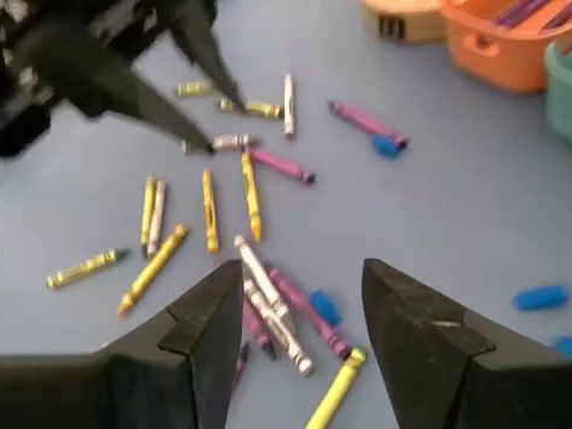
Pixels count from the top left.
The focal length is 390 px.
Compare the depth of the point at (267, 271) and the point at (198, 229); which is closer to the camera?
the point at (267, 271)
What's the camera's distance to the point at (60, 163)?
approx. 0.484 m
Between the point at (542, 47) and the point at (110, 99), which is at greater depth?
the point at (542, 47)
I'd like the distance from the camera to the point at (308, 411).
approx. 0.234 m
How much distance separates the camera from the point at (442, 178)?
approx. 0.285 m
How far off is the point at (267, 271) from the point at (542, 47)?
approx. 0.236 m
